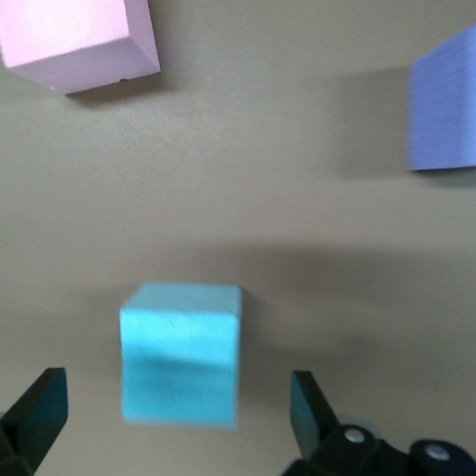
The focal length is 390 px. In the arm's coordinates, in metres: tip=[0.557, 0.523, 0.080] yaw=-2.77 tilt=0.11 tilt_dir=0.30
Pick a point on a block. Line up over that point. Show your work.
Block: at (179, 327)
Going straight down, the gripper lands at: (192, 350)
Gap right in the picture ≈ -0.006 m
Gap up in the picture ≈ 0.012 m
Picture right, in the arm's axes = (cos(yaw), sin(yaw)) = (cos(-2.77), sin(-2.77)) = (-0.932, -0.363)
Picture up, in the arm's axes = (-sin(yaw), cos(yaw)) = (0.363, -0.932)
Move = gap right × picture right + gap up × picture up = -0.006 × (-0.932, -0.363) + 0.012 × (0.363, -0.932) = (0.010, -0.009) m
Goal = tip + move = (0.557, 0.523) + (0.010, -0.009) = (0.567, 0.514) m
Length of the move = √(0.010² + (-0.009)²) = 0.013 m
Lined up before the move (within 0.02 m)? 0.013 < 0.02, so yes
